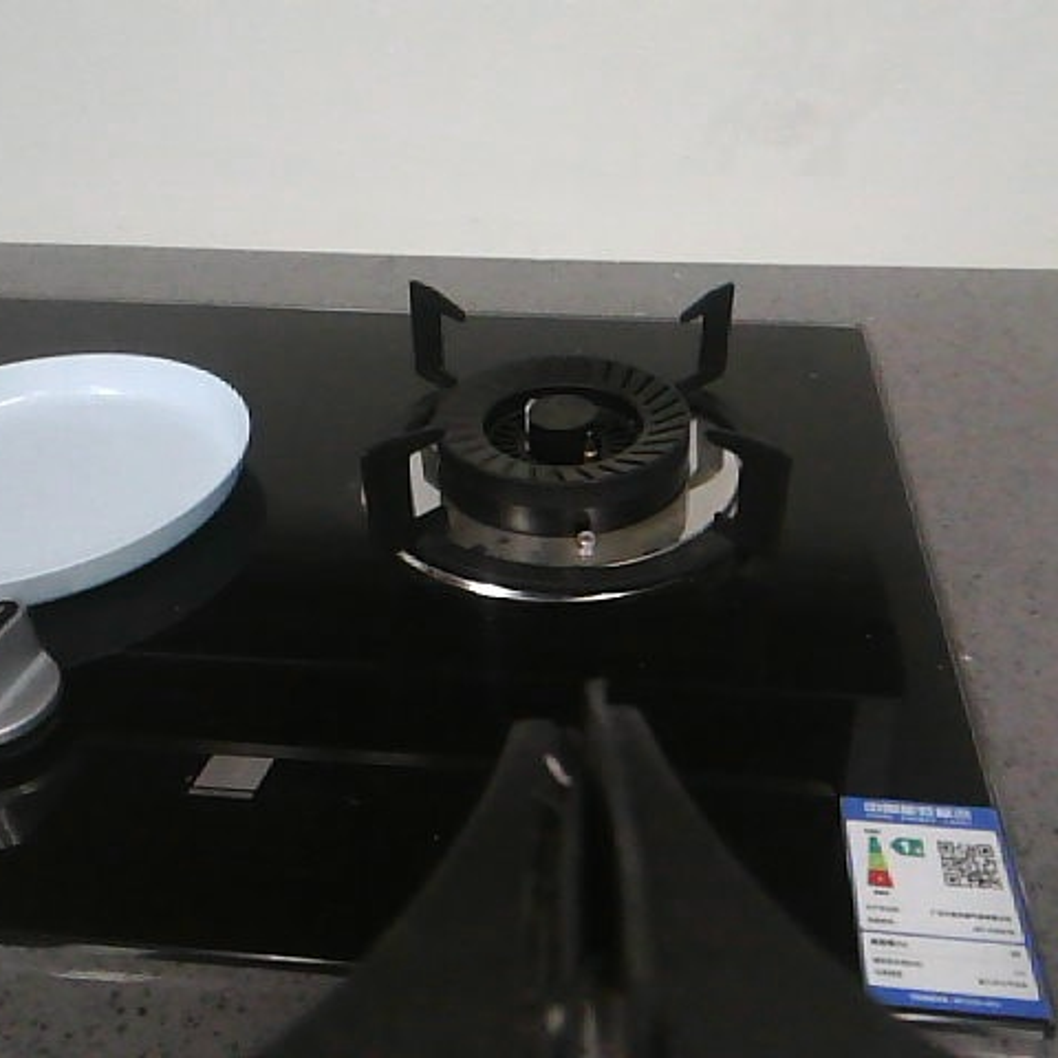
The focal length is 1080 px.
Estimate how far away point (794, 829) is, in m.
0.324
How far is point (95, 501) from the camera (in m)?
0.464
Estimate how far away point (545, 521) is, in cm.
43.1
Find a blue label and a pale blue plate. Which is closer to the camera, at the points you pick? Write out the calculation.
Blue label: pixel (935, 871), depth ≈ 31.1 cm
Pale blue plate: pixel (36, 477), depth ≈ 48.3 cm
Compare the depths: 31.1 < 48.3
Closer to the camera: blue label
